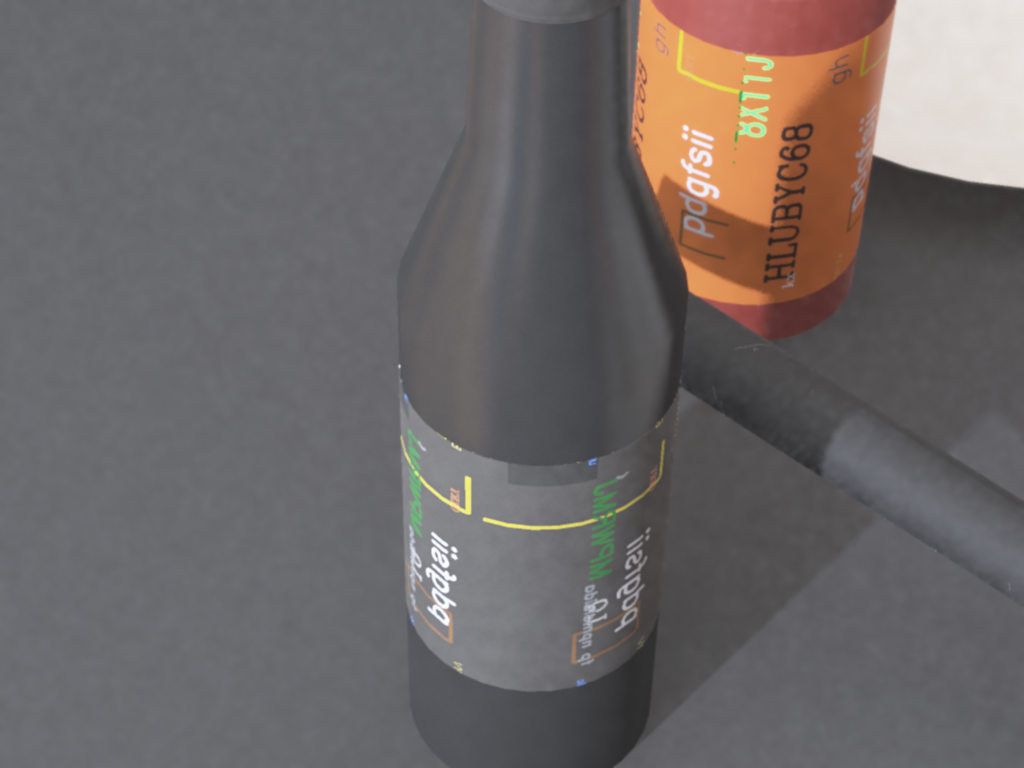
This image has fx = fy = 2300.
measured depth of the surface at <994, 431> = 63.5cm
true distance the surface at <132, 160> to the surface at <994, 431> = 27.5cm
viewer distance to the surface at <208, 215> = 69.4cm
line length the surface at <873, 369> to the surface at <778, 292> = 3.6cm
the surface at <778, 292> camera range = 64.6cm
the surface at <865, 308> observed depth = 66.9cm
